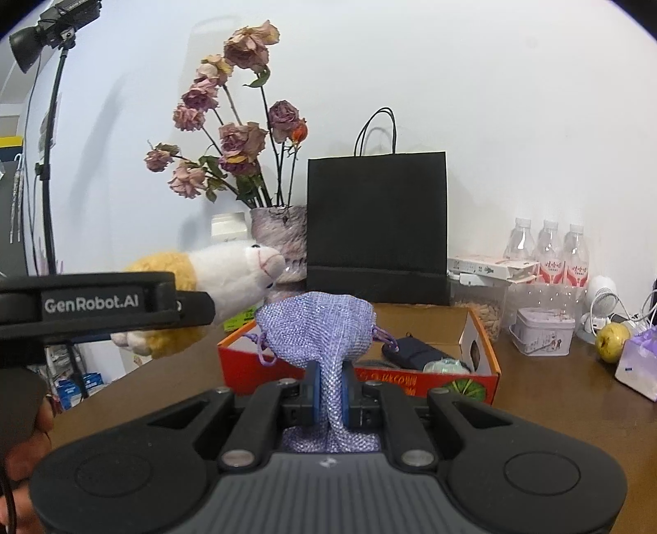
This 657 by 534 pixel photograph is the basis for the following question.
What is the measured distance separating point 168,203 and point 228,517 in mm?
938

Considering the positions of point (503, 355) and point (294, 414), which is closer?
point (294, 414)

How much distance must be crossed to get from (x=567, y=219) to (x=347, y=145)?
0.48 m

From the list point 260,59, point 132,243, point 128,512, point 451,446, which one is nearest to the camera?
point 128,512

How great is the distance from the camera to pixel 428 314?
49.3 cm

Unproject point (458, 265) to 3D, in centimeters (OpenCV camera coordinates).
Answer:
(21.8, -5.1, 48.3)

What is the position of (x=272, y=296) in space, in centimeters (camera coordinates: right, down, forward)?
(-11.4, 0.2, 60.2)

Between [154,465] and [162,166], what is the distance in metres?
0.68

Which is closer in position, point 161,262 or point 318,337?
point 318,337

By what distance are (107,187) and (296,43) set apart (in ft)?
2.85

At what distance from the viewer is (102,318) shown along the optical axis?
0.09 meters

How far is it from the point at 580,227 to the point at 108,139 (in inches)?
58.22

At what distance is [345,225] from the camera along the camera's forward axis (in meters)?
0.52

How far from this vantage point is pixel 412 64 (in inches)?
19.04

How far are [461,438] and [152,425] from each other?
75 mm

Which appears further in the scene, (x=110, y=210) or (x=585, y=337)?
(x=110, y=210)

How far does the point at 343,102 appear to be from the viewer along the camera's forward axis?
558 millimetres

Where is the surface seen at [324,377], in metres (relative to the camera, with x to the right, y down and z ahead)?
(-0.002, 0.030, 0.111)

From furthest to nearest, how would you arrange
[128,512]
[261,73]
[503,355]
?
[503,355], [261,73], [128,512]

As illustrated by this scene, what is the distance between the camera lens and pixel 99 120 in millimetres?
835

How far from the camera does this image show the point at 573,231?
444 millimetres

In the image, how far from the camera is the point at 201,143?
0.70 meters

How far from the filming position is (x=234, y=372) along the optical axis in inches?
14.11
